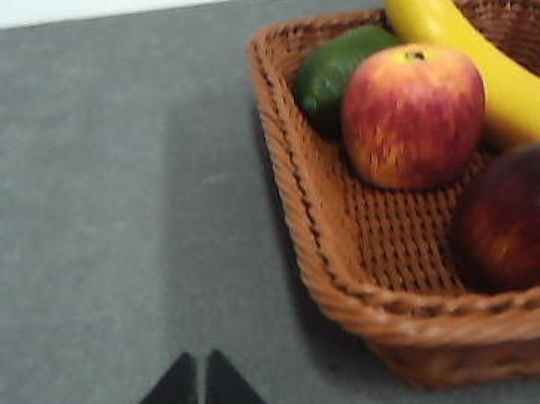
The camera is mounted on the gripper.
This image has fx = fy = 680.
If tape were laid horizontally from the left edge of the picture, which would it reach using less tape, the yellow banana or the red-orange apple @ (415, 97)? Format: JSON

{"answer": "the red-orange apple"}

If the yellow banana had been mistakenly moved to exactly where the green fruit @ (325, 70) is, which way would it need to go back in the image, left or right? Format: JSON

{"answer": "right"}

To guard the green fruit @ (325, 70) against a sideways collision with the red-orange apple, on which side of the green fruit @ (325, 70) should a bumper go, right or left? Format: JSON

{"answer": "right"}

To tow the brown wicker basket @ (367, 245) toward the nearer side edge of the picture, do you pull it left? Format: JSON

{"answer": "no"}

